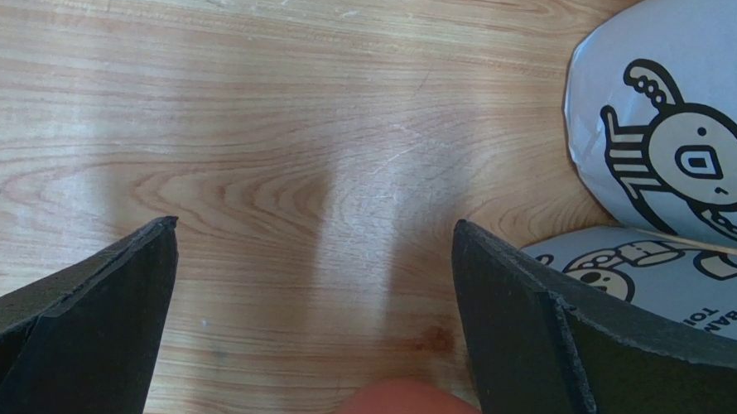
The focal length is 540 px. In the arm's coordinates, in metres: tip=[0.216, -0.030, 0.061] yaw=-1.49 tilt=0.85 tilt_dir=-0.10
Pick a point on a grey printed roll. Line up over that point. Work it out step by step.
Grey printed roll: pixel (700, 109)
Spot straight below the gripper: (285, 209)
Error right in the picture: about 0.115 m
Error up in the picture: about 0.036 m
Picture right, in the arm's axes = (cos(yaw), sin(yaw)) = (cos(-1.49), sin(-1.49)) = (0.081, -0.997)
Picture up, in the arm's axes = (-sin(yaw), cos(yaw)) = (0.997, 0.081)
Move = error right * picture right + error up * picture up = 0.115 * (0.081, -0.997) + 0.036 * (0.997, 0.081) = (0.045, -0.112) m
Goal = tip + move = (0.216, -0.030) + (0.045, -0.112) = (0.261, -0.142) m
Distance to move = sqrt(0.045^2 + (-0.112)^2) = 0.121 m
Lined up before moving (within 0.02 m)? 0.121 >= 0.02, so no
